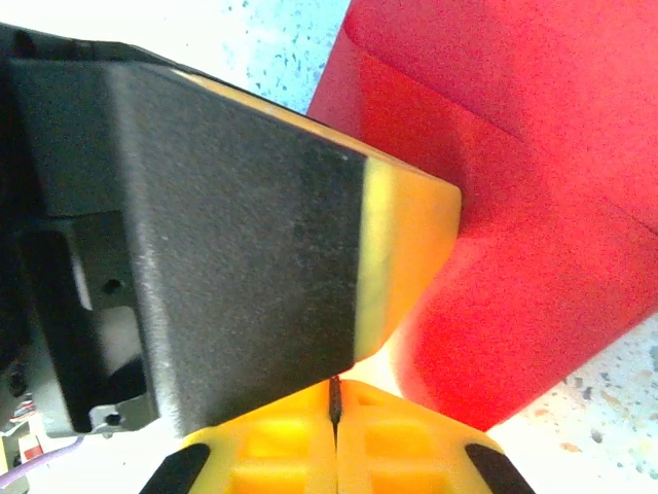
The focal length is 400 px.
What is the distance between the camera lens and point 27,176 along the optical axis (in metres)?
0.054

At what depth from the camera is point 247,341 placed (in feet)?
0.204

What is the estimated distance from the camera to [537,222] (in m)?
0.082

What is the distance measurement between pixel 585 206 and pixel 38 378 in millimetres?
100

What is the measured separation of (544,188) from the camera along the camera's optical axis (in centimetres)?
8.0

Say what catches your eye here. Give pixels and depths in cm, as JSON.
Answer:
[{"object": "paper", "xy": [535, 248], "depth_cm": 8.3}]

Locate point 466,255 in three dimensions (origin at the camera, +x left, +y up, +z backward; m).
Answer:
(-0.032, -0.001, -0.094)

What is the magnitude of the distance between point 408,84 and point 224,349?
7.4 cm

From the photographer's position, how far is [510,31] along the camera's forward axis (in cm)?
7.9

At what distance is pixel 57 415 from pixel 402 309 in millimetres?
62

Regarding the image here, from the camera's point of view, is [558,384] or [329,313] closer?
[329,313]

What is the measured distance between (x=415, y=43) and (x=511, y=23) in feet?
0.072

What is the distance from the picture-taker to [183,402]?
6.4 centimetres

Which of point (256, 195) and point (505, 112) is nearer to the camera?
point (256, 195)

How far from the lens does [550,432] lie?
3.44 inches

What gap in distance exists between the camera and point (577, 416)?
0.083 metres

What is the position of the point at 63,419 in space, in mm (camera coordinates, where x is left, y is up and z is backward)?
(45, -28, -67)
